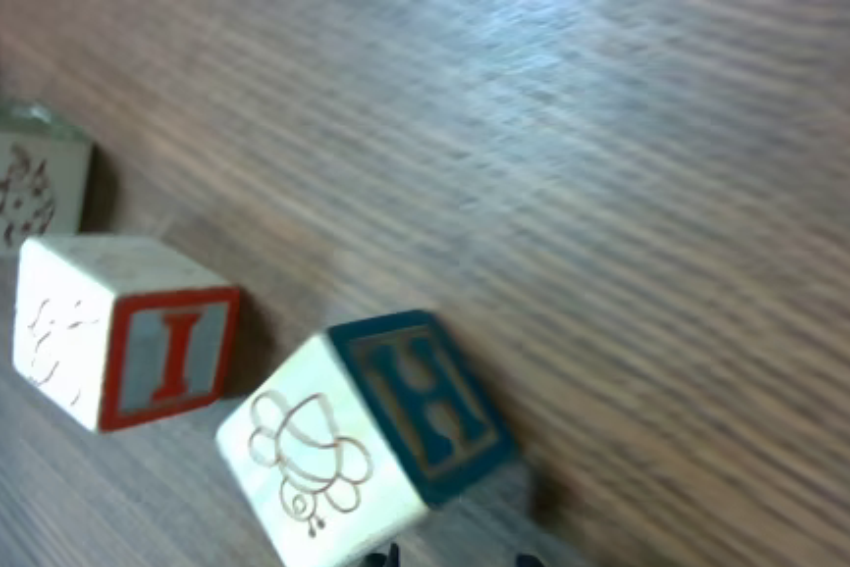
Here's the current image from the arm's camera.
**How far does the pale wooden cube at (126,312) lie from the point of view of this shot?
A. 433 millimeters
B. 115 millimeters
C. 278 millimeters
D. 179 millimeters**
B

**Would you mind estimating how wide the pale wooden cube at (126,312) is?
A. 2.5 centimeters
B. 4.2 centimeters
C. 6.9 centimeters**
B

